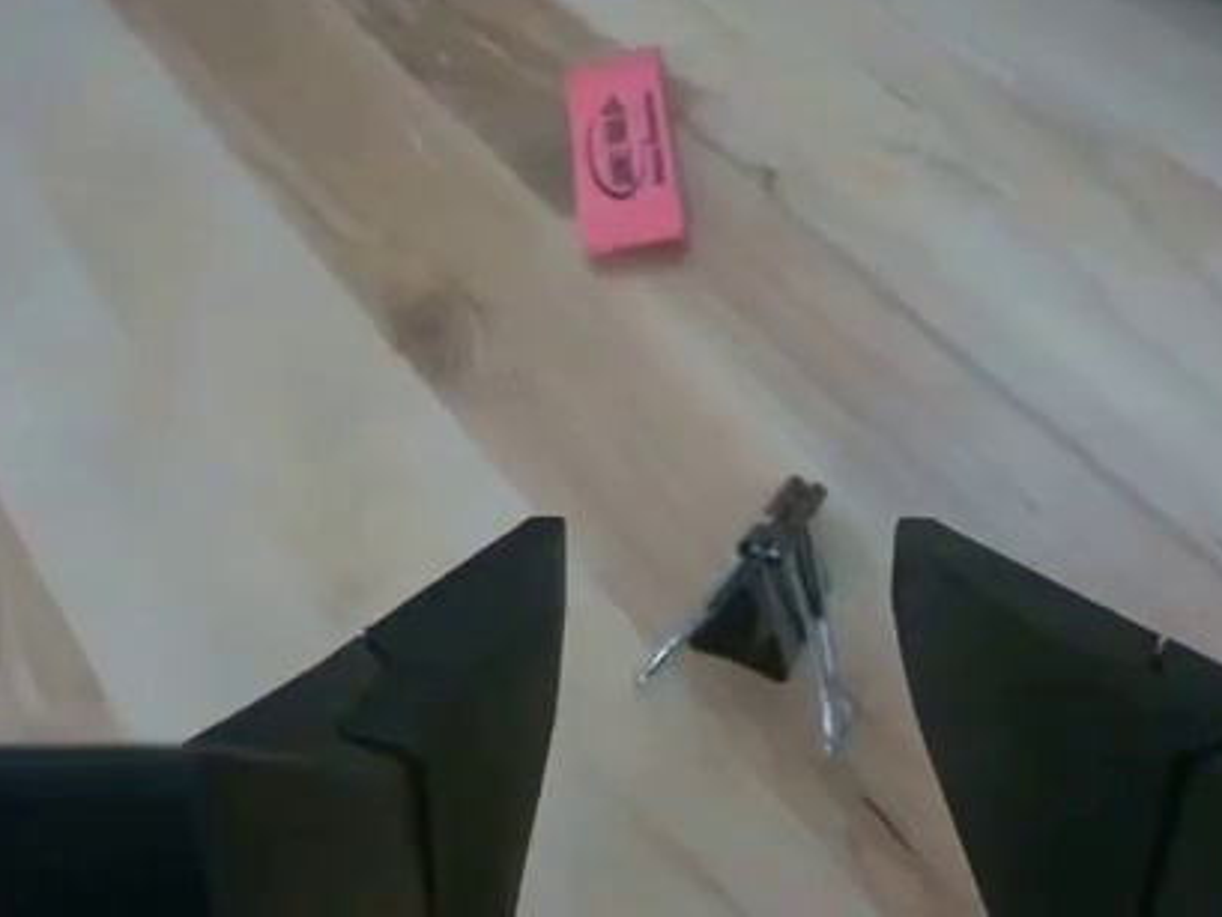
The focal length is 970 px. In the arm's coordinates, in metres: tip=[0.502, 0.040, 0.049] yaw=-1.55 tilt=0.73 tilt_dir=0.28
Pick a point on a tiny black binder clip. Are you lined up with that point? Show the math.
Tiny black binder clip: pixel (763, 607)
Spot straight below the gripper: (765, 590)
Gap right in the image ≈ 0.000 m
Gap up in the image ≈ -0.002 m
Image right, in the arm's axes = (cos(yaw), sin(yaw)) = (cos(-1.55), sin(-1.55)) = (0.021, -1.000)
Image up, in the arm's axes = (-sin(yaw), cos(yaw)) = (1.000, 0.021)
Move = gap right · image right + gap up · image up = 0.000 · (0.021, -1.000) + (-0.002) · (1.000, 0.021) = (-0.002, 0.000) m
Goal = tip + move = (0.502, 0.040) + (-0.002, 0.000) = (0.500, 0.040) m
Length of the move = √((-0.002)² + 0.000²) = 0.002 m
Lined up (within 0.02 m)? 0.002 < 0.02, so yes
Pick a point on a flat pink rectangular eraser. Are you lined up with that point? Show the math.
Flat pink rectangular eraser: pixel (628, 150)
Spot straight below the gripper: (765, 590)
Gap right in the image ≈ -0.026 m
Gap up in the image ≈ 0.092 m
Image right, in the arm's axes = (cos(yaw), sin(yaw)) = (cos(-1.55), sin(-1.55)) = (0.021, -1.000)
Image up, in the arm's axes = (-sin(yaw), cos(yaw)) = (1.000, 0.021)
Move = gap right · image right + gap up · image up = -0.026 · (0.021, -1.000) + 0.092 · (1.000, 0.021) = (0.091, 0.028) m
Goal = tip + move = (0.502, 0.040) + (0.091, 0.028) = (0.593, 0.068) m
Length of the move = √(0.091² + 0.028²) = 0.095 m
Lined up (within 0.02 m)? 0.095 ≥ 0.02, so no
